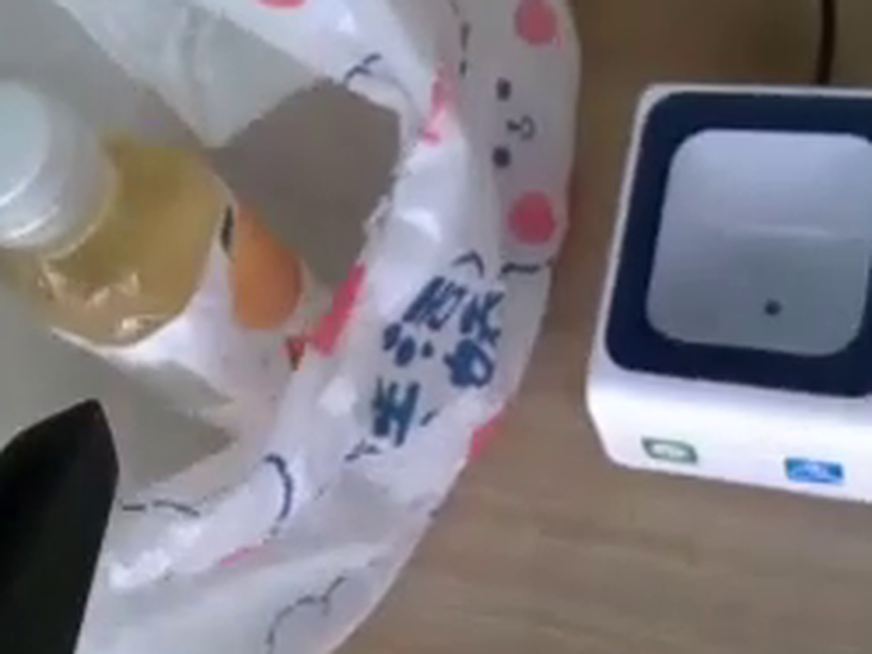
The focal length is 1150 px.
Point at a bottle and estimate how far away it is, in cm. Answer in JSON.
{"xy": [159, 274], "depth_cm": 31.1}
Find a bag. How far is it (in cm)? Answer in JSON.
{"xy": [250, 8], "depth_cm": 32.8}
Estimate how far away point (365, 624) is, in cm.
40.9
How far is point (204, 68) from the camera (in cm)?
42.3
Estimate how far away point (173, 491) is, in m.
0.305
